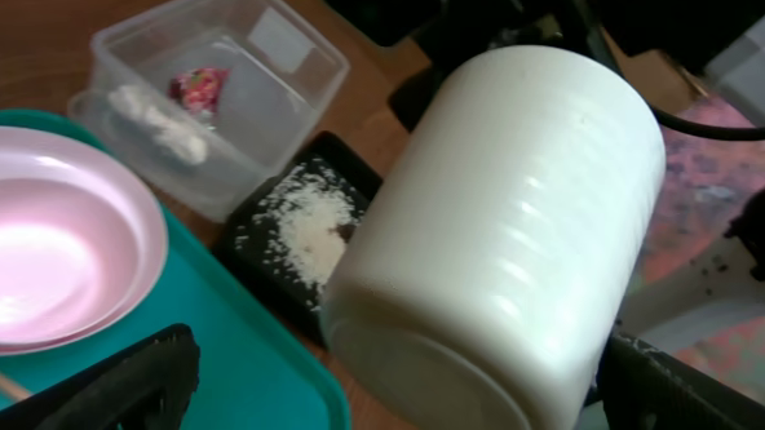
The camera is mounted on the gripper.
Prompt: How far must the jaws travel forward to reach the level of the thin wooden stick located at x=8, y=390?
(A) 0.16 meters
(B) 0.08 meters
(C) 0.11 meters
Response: C

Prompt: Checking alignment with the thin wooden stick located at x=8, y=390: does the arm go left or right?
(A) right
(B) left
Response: B

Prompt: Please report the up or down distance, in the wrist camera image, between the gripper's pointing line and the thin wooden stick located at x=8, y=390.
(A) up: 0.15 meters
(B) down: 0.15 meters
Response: B

